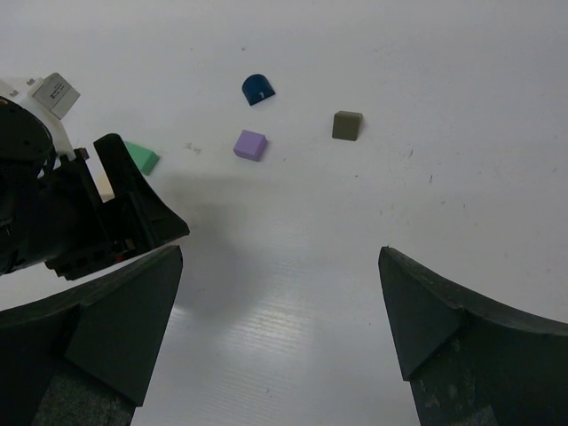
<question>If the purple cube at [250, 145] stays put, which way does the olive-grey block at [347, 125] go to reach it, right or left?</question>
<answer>Left</answer>
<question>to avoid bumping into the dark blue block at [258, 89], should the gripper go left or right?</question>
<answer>Right</answer>
